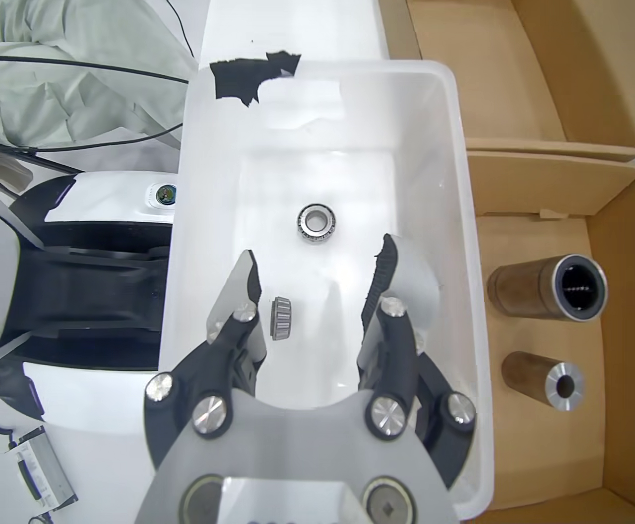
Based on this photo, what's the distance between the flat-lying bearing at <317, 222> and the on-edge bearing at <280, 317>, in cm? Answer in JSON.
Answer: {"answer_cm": 9.7}
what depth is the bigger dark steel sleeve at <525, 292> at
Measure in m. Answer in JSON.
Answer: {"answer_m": 0.183}
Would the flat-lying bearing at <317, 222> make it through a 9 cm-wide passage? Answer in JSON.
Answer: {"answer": true}
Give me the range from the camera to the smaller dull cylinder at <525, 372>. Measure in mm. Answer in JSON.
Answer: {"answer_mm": 187}
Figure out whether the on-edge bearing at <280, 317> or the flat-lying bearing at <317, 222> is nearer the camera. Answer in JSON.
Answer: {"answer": "on-edge bearing"}
